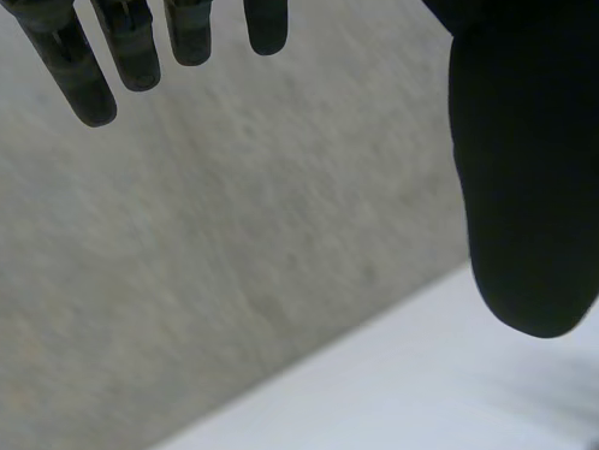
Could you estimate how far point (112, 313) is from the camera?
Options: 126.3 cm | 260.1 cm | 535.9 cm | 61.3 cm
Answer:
61.3 cm
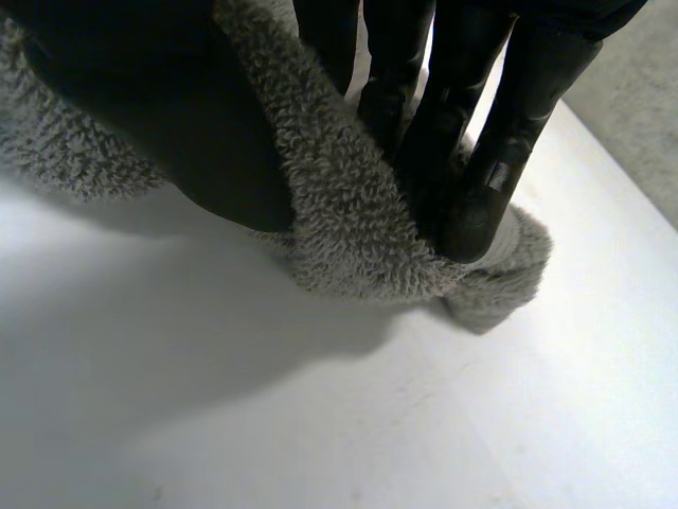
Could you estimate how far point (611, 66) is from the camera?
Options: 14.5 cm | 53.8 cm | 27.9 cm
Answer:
53.8 cm
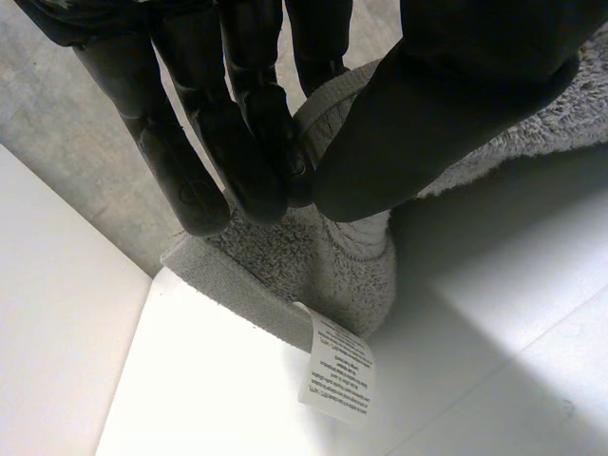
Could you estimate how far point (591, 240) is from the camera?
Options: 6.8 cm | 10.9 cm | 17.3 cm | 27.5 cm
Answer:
17.3 cm
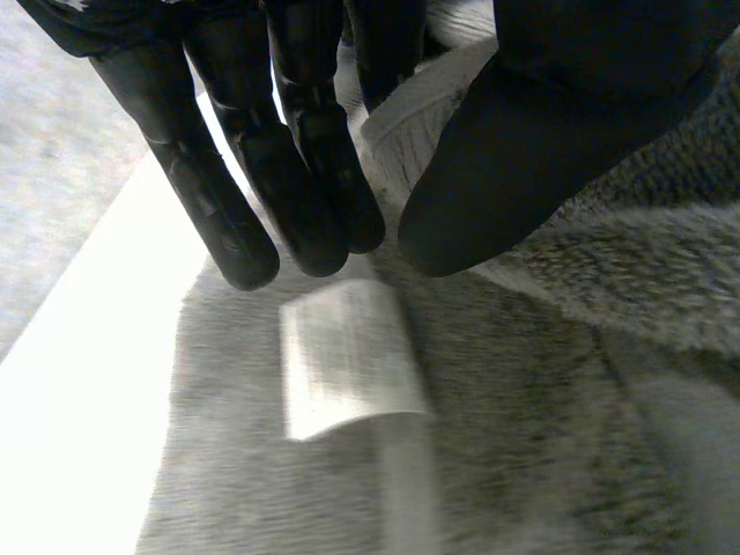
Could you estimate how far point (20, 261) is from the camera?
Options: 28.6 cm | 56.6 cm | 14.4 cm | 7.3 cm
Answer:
56.6 cm
